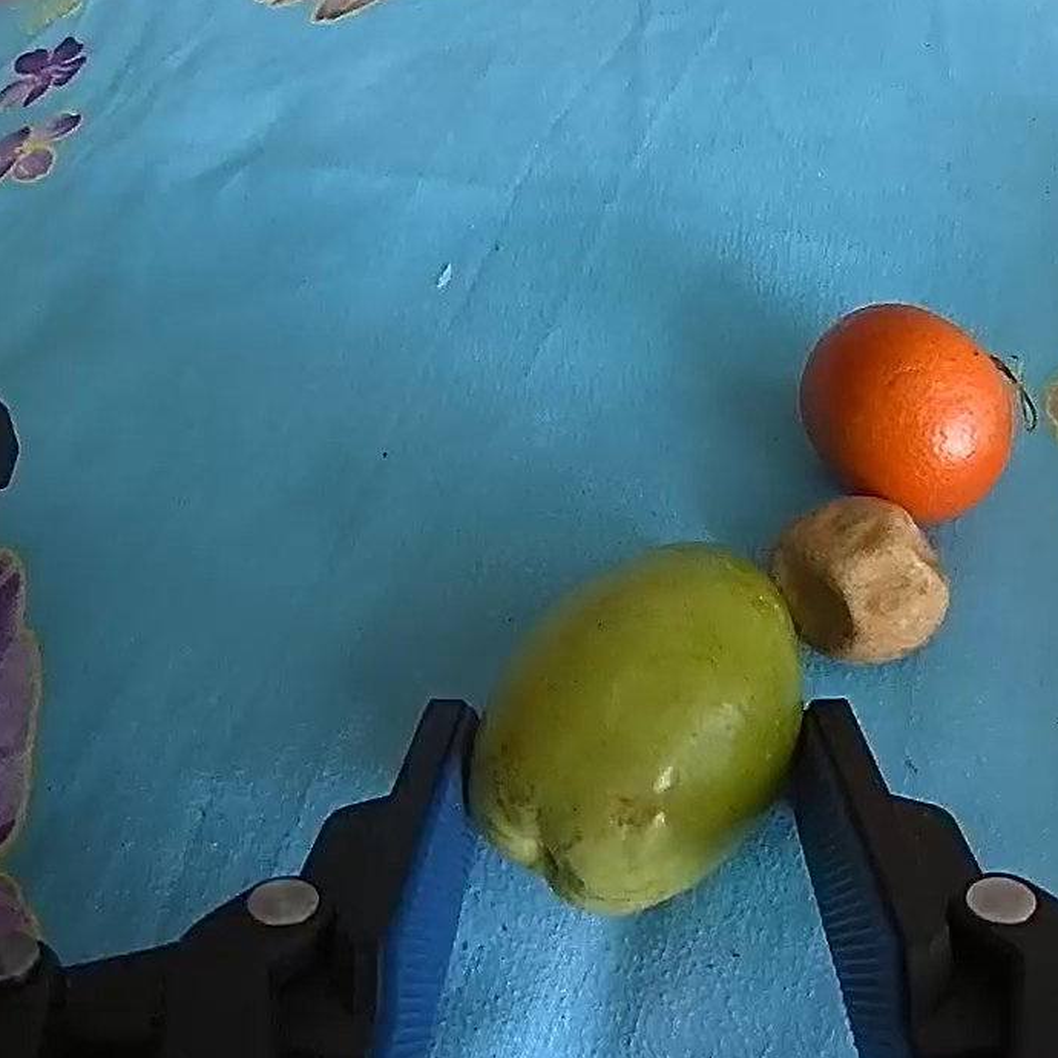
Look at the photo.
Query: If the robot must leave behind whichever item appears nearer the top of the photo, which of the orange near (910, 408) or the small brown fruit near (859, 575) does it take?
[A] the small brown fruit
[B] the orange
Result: [A]
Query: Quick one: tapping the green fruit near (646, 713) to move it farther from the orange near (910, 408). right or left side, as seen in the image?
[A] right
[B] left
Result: [A]
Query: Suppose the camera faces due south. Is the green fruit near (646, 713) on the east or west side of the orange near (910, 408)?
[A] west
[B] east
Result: [B]
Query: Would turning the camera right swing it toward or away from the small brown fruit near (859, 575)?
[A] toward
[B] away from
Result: [A]
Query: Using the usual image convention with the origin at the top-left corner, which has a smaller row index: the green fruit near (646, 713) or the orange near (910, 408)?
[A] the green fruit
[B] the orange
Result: [B]
